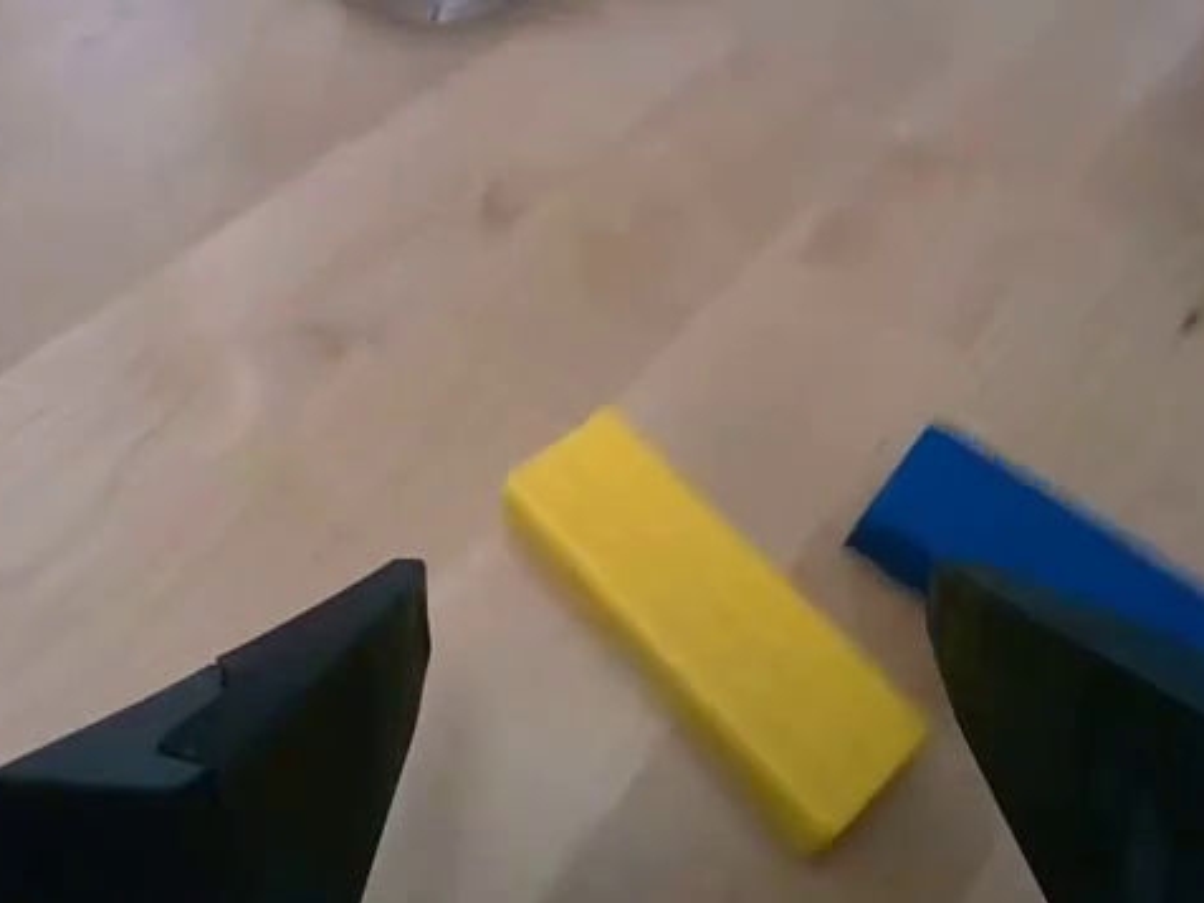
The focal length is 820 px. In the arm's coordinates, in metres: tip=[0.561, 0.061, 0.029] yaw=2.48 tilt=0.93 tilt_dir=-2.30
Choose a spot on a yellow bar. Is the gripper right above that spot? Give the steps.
Yellow bar: pixel (714, 628)
Where the gripper would land: (655, 645)
Gap right in the image ≈ 0.010 m
Gap up in the image ≈ 0.002 m
Image right, in the arm's axes = (cos(yaw), sin(yaw)) = (cos(2.48), sin(2.48)) = (-0.789, 0.614)
Image up, in the arm's axes = (-sin(yaw), cos(yaw)) = (-0.614, -0.789)
Move = gap right × image right + gap up × image up = 0.010 × (-0.789, 0.614) + 0.002 × (-0.614, -0.789) = (-0.009, 0.005) m
Goal = tip + move = (0.561, 0.061) + (-0.009, 0.005) = (0.552, 0.066) m
Distance to move = √((-0.009)² + 0.005²) = 0.010 m
Lined up (within 0.02 m)? 0.010 < 0.02, so yes
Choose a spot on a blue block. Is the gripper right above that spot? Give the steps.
Blue block: pixel (1045, 547)
Where the gripper would land: (655, 645)
Gap right in the image ≈ 0.063 m
Gap up in the image ≈ 0.016 m
Image right, in the arm's axes = (cos(yaw), sin(yaw)) = (cos(2.48), sin(2.48)) = (-0.789, 0.614)
Image up, in the arm's axes = (-sin(yaw), cos(yaw)) = (-0.614, -0.789)
Move = gap right × image right + gap up × image up = 0.063 × (-0.789, 0.614) + 0.016 × (-0.614, -0.789) = (-0.060, 0.026) m
Goal = tip + move = (0.561, 0.061) + (-0.060, 0.026) = (0.501, 0.087) m
Distance to move = √((-0.060)² + 0.026²) = 0.065 m
Lined up (within 0.02 m)? 0.065 ≥ 0.02, so no
